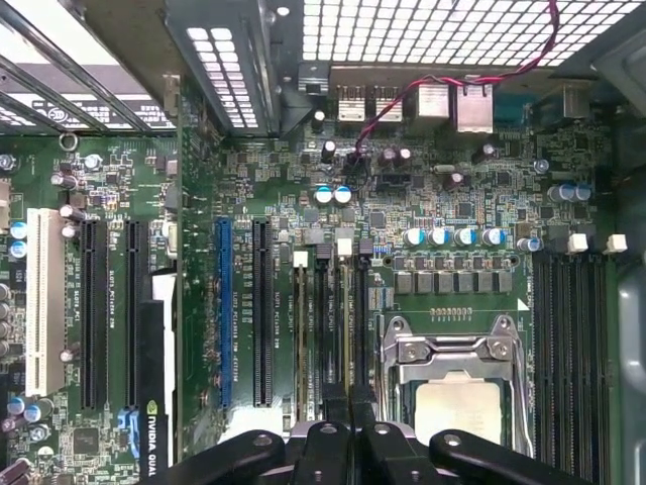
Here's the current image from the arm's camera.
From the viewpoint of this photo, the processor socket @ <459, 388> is 19.7cm away.
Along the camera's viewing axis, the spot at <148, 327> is 12.9cm out.
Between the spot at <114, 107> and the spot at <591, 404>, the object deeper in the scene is the spot at <591, 404>.
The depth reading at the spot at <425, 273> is 19.9cm.
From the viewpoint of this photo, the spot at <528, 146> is 21.0cm away.
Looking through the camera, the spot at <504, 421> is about 20.2cm away.
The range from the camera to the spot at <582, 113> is 18.6cm.
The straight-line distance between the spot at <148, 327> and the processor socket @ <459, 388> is 14.8cm.
